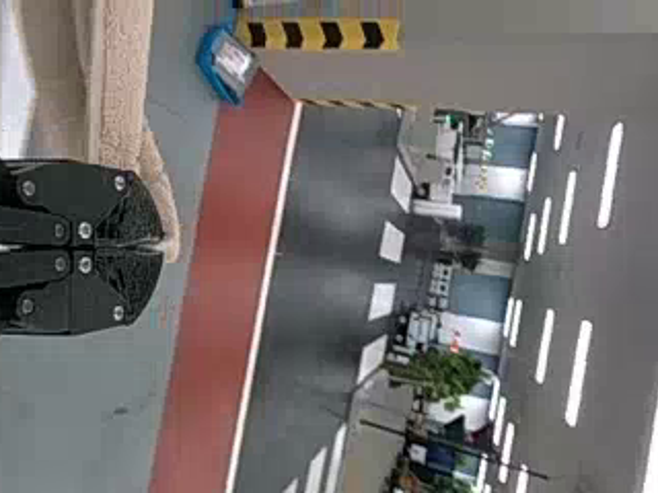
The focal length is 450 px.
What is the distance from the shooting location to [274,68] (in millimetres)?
2379

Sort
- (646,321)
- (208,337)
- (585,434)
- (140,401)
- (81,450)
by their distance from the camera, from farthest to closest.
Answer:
(585,434)
(646,321)
(208,337)
(140,401)
(81,450)

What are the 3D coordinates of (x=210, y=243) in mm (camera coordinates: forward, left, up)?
(2233, 598, 16)

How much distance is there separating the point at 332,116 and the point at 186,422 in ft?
8.307

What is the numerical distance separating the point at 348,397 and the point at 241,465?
10.456 feet

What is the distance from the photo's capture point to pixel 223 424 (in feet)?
8.789

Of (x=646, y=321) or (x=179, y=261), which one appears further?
(x=646, y=321)

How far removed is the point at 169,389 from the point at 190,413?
11.39 inches

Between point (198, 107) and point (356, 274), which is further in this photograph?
point (356, 274)

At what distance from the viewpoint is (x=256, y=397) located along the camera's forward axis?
122.02 inches

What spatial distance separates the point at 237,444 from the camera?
2.917 metres

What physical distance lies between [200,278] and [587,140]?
7.177 meters

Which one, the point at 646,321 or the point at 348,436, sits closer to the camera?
the point at 646,321

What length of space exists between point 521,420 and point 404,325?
276.2cm

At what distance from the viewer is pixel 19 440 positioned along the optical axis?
1.355 m

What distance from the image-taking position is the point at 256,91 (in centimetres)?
243.3

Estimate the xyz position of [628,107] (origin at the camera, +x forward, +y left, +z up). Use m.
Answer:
(2.162, -1.425, 0.663)

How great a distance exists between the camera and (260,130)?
2.535m

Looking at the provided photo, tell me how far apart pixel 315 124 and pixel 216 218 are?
4.676ft

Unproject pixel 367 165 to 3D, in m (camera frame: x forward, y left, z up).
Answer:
(5.028, -0.419, 0.913)

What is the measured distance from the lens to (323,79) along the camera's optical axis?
2.413 m

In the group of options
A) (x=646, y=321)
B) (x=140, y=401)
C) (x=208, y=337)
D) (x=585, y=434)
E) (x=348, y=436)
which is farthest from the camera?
(x=348, y=436)

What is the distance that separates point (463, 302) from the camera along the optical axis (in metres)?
13.857
